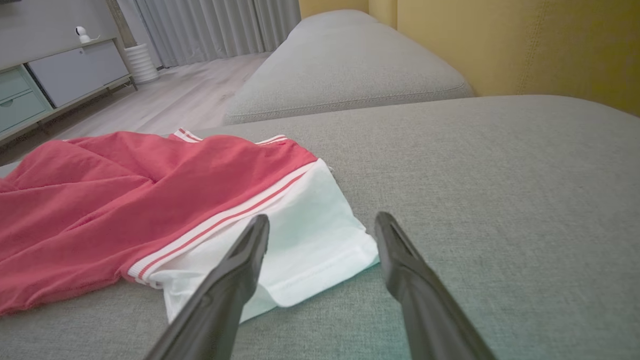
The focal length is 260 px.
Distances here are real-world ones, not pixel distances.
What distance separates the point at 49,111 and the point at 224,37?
2165 mm

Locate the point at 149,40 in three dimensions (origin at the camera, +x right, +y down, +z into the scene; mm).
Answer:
(-2151, -1760, 3382)

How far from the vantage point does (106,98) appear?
261.3cm

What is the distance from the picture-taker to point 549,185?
0.192 m

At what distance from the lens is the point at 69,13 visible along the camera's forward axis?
231.1 centimetres

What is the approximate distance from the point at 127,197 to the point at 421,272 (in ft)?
0.759

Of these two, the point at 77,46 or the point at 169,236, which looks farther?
the point at 77,46

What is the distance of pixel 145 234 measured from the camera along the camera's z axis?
178 millimetres

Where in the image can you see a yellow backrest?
[511,35]

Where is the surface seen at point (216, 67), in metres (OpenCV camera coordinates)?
(-1.174, -1.274, 3.067)

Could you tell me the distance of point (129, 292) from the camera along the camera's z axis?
0.160m

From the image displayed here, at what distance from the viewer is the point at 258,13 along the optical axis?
3.234 m

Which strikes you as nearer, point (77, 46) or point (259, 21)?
point (77, 46)

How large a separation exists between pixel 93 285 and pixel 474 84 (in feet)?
2.251

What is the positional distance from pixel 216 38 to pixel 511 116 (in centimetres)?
384.1

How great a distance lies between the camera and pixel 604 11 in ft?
1.233

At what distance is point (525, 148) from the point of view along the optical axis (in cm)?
23.5

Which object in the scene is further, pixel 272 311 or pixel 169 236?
pixel 169 236
